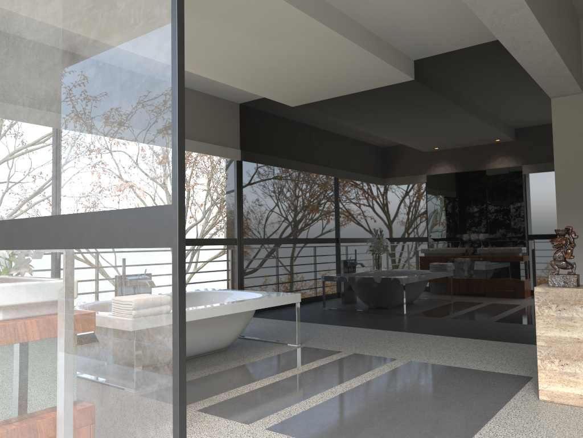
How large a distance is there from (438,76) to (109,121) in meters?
3.64

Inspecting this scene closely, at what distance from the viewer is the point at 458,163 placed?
17.3 feet

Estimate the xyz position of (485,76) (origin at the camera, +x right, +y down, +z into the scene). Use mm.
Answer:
(1971, -1393, 5133)

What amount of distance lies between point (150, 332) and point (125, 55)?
2.37 meters

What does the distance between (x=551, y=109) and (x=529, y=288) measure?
1702mm

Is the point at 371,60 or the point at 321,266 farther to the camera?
the point at 321,266

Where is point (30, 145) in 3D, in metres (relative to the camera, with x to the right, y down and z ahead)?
(-5.24, -1.38, 10.13)

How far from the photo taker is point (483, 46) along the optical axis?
5154 millimetres

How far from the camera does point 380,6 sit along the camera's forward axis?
14.2 feet

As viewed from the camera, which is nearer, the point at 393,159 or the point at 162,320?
the point at 162,320

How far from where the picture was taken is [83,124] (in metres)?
3.31

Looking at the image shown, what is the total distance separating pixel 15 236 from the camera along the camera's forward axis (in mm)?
1528

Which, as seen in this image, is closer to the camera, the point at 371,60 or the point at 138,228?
the point at 138,228

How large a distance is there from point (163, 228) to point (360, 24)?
407cm

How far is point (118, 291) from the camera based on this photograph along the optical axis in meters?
1.95

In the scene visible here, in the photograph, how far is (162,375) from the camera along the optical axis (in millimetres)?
2056

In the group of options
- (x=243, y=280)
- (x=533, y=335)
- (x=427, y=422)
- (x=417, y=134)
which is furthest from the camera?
(x=243, y=280)

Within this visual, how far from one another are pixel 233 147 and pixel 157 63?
345 centimetres

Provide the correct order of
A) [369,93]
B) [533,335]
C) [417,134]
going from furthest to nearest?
[369,93] > [417,134] > [533,335]

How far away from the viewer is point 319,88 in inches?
230

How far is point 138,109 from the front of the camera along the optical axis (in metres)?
3.31

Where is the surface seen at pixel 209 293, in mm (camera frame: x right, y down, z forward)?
(-880, 855, 5401)

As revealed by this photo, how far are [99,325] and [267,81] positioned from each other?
12.7 feet
